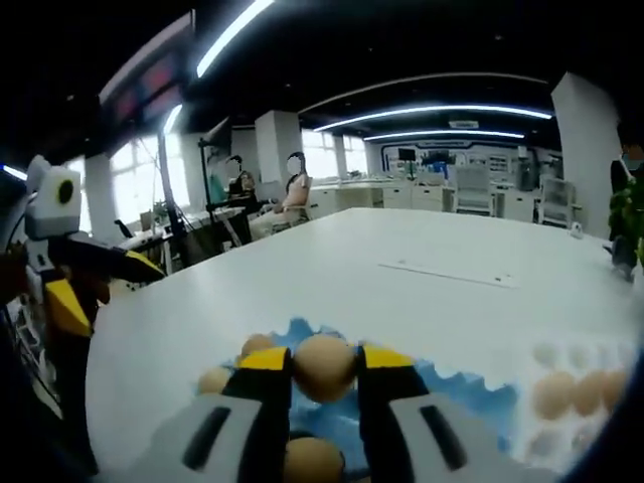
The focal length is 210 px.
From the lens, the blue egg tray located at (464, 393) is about 11 centimeters away.
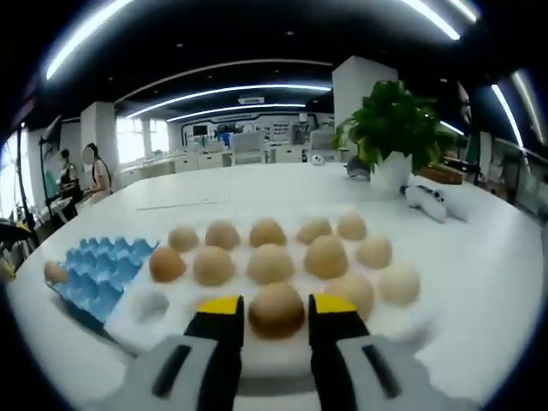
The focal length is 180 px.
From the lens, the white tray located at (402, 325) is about 9 centimeters away.
